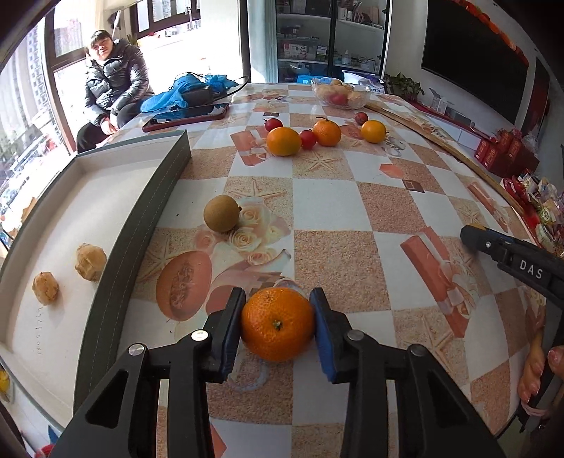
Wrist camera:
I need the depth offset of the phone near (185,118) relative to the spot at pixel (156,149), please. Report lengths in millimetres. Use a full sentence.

Relative to the camera, the phone near (185,118) is deeper than the spot at pixel (156,149) by 88 mm.

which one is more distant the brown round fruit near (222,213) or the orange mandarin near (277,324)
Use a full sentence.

Comparing how far the brown round fruit near (222,213) and the orange mandarin near (277,324) are from the camera, the farther is the brown round fruit.

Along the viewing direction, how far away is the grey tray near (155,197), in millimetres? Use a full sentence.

The distance between the camera and the grey tray near (155,197) comes out to 157 mm.

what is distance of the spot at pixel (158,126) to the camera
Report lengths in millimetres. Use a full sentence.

The z-distance from the camera to the spot at pixel (158,126) is 303 mm.

